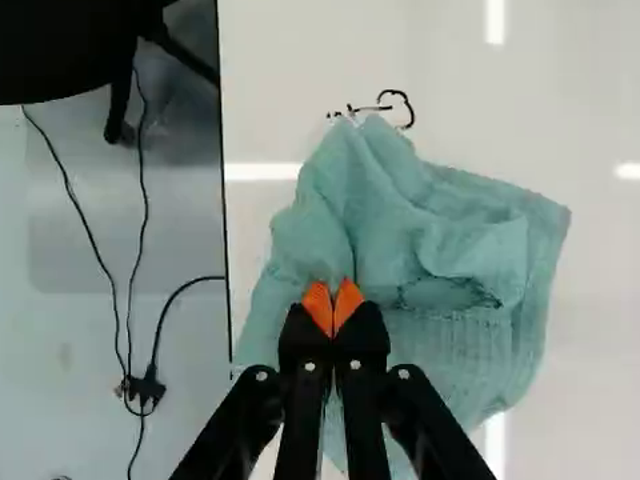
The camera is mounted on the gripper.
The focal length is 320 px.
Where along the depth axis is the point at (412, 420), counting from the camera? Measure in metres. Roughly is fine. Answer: 0.11 m
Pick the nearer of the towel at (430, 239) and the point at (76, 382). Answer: the towel at (430, 239)
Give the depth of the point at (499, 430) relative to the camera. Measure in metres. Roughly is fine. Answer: 0.22 m
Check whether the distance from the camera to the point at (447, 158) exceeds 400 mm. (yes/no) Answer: no
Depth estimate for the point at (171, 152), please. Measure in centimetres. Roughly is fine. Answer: 100 cm
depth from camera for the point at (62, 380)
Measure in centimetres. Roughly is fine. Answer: 105 cm
